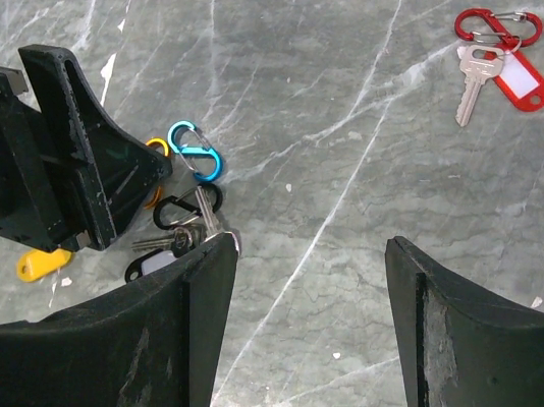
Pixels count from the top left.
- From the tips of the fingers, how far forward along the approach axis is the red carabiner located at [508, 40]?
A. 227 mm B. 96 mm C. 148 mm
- C.
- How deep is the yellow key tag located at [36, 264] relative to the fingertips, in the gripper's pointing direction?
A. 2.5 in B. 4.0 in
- A.
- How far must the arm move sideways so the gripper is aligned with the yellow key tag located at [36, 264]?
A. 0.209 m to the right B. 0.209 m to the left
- B.
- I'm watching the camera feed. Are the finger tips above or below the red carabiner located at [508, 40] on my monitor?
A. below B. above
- A.
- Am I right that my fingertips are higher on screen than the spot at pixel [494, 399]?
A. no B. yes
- B.
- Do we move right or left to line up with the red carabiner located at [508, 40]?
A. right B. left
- A.
